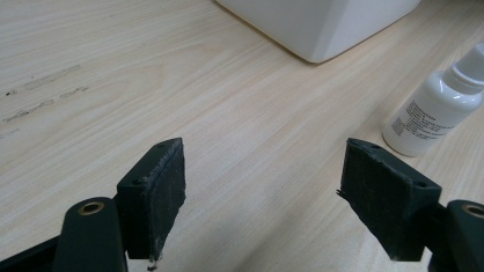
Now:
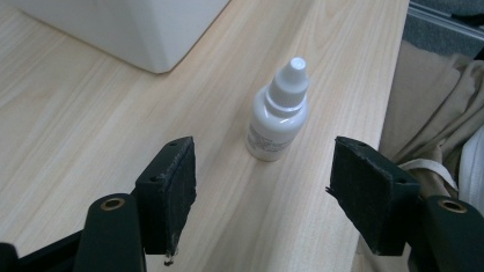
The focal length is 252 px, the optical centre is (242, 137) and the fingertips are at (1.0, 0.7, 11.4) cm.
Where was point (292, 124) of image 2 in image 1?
[471, 102]
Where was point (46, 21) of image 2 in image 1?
[231, 8]
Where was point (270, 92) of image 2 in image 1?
[459, 63]
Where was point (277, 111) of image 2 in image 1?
[462, 82]
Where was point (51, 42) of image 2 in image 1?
[227, 22]
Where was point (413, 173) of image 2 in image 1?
out of view
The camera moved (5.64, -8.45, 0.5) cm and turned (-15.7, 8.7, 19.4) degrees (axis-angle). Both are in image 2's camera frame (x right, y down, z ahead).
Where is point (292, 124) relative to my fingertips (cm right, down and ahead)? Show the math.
In image 1: (471, 102)
Lens distortion: small
Without the rotation = (471, 102) rotated by (15.7, -8.7, -19.4) degrees = (396, -34)
Parallax in y = -34 − 124 = -158 px
Pixels from centre = -34 − 137 = -171 px
Depth = (focal length × move down − pixels from centre × move ahead) ÷ parallax = (252 × (-8.45) − (-171) × 0.5) ÷ (-158) = (-2129.4 − (-85.5)) ÷ (-158) = -2043.9 ÷ (-158) = 12.9 cm
Right of the camera = (x − centre x) × depth ÷ focal length = (292 − 242) × 12.9 ÷ 252 = 2.6 cm
Down from the camera = (y − centre y) × depth ÷ focal length = (124 − 137) × 12.9 ÷ 252 = -0.7 cm
Offset = (right, down, depth) − fingertips = (2.6, -0.7, 12.9) − (1.0, 0.7, 11.4) = (1.6, -1.4, 1.5) cm
Would the fingertips close on that exact spot? no
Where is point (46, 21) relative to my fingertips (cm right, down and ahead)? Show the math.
In image 1: (231, 8)
Lens distortion: small
Without the rotation = (231, 8) rotated by (15.7, -8.7, -19.4) degrees = (119, -80)
Parallax in y = -80 − 21 = -101 px
Pixels from centre = -80 − 137 = -217 px
Depth = (focal length × move down − pixels from centre × move ahead) ÷ parallax = (252 × (-8.45) − (-217) × 0.5) ÷ (-101) = (-2129.4 − (-108.5)) ÷ (-101) = -2020.9 ÷ (-101) = 20.0 cm
Right of the camera ≈ -15.7 cm
Down from the camera ≈ -9.3 cm
Offset = (right, down, depth) − fingertips = (-15.7, -9.3, 20.0) − (1.0, 0.7, 11.4) = (-16.7, -10.0, 8.6) cm
Would the fingertips close on that exact spot? no
